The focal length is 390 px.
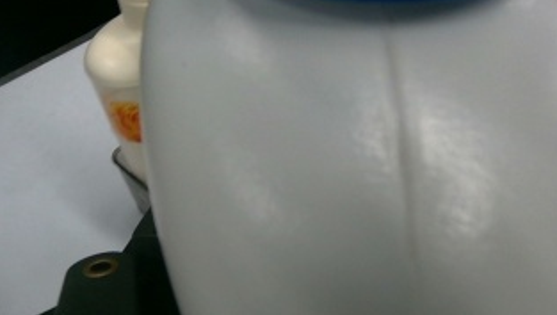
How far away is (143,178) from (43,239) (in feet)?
0.433

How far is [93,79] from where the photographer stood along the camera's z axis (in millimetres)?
233

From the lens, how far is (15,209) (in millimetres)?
360

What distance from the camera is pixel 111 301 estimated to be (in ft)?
0.210

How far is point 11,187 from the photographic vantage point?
0.375 m

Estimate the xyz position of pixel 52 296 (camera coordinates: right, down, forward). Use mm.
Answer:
(-186, 114, 309)

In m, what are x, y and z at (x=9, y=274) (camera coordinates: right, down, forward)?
(-0.228, 0.100, 0.319)

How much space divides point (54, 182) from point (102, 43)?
0.692 feet

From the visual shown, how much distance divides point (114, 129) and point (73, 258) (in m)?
0.146

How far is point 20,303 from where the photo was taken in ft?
1.000

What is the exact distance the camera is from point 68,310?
6.2cm

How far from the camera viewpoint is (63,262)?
32.7 centimetres

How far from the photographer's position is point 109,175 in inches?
15.26

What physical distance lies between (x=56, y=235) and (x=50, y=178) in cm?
6.9

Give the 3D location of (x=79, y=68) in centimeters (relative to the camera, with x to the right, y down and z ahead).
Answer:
(-25.4, -11.3, 49.2)

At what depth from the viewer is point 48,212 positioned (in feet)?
1.174

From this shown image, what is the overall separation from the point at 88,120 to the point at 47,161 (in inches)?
2.55
